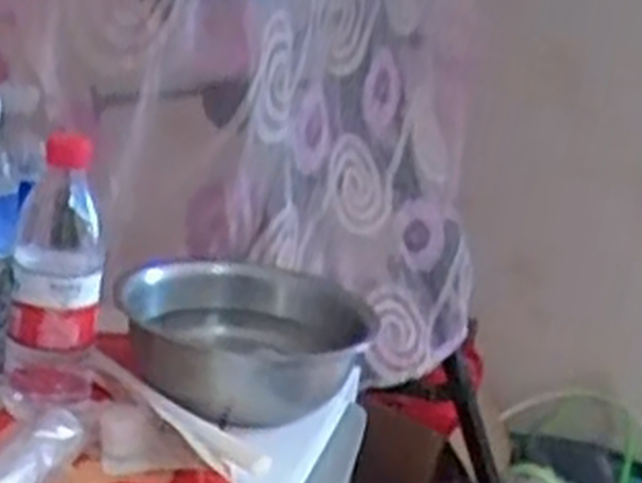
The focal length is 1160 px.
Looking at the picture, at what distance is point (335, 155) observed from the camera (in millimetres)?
1125

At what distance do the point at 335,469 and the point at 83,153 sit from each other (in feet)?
1.235

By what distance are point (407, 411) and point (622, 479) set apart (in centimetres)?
39.9

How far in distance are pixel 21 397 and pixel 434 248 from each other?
56.3 cm

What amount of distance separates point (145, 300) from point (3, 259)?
0.508 ft

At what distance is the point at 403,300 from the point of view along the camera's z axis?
123.3 cm

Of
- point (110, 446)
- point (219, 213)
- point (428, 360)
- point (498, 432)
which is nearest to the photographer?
point (110, 446)

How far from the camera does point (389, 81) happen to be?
117.0 cm

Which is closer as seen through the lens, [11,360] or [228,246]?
[11,360]

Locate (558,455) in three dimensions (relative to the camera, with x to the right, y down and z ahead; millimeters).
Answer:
(357, 323, 1785)

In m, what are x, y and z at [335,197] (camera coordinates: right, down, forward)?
(0.014, -0.044, 1.148)

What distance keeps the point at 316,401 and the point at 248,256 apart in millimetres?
194

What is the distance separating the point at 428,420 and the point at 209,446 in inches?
38.96

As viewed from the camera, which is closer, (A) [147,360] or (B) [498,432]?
(A) [147,360]

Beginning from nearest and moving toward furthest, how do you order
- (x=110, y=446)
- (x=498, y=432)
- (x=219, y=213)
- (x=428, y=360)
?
(x=110, y=446), (x=219, y=213), (x=428, y=360), (x=498, y=432)

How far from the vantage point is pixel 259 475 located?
30.68 inches

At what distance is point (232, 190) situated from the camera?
965 mm

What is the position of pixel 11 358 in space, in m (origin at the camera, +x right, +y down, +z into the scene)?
(-0.217, 0.082, 0.804)

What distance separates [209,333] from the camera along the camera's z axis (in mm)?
942

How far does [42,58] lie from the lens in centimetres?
81.2

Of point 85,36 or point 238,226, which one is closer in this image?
point 85,36

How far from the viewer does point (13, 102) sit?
2.722ft

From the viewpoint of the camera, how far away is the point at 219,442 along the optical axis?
0.786m
